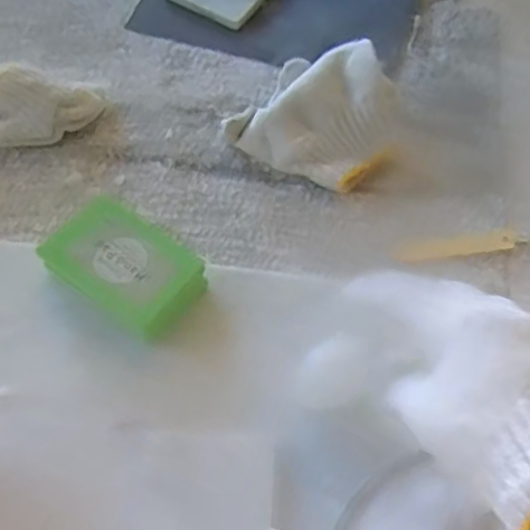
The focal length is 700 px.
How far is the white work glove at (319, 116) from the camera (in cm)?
52.6
